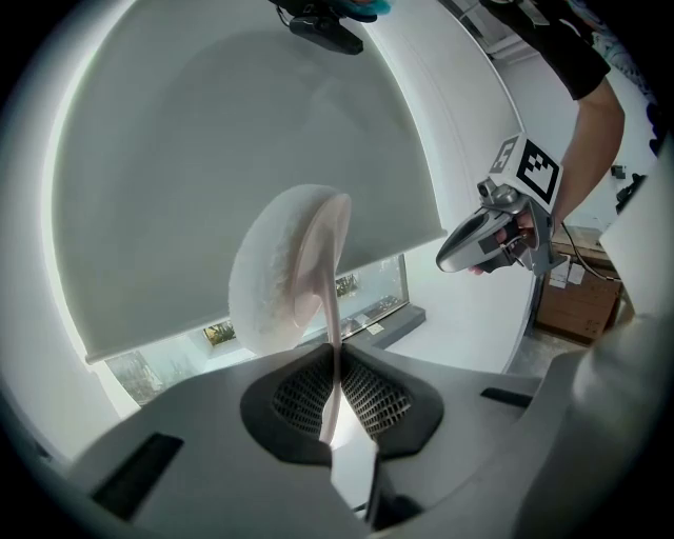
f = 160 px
Camera distance of the point at (423, 159)?
around 0.295 m
Compute the depth difference, the grey roller blind at (232, 158) minus the point at (314, 361).
around 0.072 m
Tell me if the point at (228, 148) is farther away than the point at (318, 360). Answer yes or no.
yes
Can you tell how far the point at (330, 280) is from the camera?
around 0.114 m
